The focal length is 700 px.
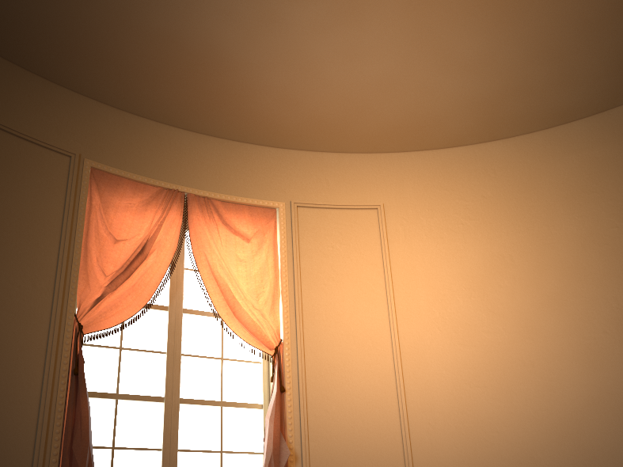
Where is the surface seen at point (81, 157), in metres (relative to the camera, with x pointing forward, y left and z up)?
(4.70, 1.46, 0.48)

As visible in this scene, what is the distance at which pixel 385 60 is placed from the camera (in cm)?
472

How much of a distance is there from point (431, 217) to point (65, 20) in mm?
2748

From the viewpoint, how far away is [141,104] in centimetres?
502

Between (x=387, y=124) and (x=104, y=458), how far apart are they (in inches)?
118

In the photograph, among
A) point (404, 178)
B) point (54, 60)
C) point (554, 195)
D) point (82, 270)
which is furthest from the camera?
point (404, 178)

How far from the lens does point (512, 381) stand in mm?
4544

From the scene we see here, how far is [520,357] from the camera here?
4614 mm

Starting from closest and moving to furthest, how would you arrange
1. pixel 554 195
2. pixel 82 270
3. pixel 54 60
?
pixel 82 270 < pixel 54 60 < pixel 554 195

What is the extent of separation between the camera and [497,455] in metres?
4.33

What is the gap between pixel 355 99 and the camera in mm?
5039

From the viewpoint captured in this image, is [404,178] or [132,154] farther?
[404,178]

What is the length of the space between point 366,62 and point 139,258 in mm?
1946

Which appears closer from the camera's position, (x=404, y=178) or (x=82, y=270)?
(x=82, y=270)

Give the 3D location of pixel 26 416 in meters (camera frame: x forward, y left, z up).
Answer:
(3.76, 1.48, -0.96)

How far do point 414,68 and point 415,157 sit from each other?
93 cm

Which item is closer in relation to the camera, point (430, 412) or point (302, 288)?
point (430, 412)

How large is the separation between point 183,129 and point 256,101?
614 millimetres

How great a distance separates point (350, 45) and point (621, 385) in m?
2.81

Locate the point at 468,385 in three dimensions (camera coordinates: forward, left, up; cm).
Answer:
(458, -105, -102)

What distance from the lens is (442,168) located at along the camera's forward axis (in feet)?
18.0

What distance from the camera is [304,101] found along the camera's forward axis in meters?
5.04

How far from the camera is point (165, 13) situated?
4.34 m
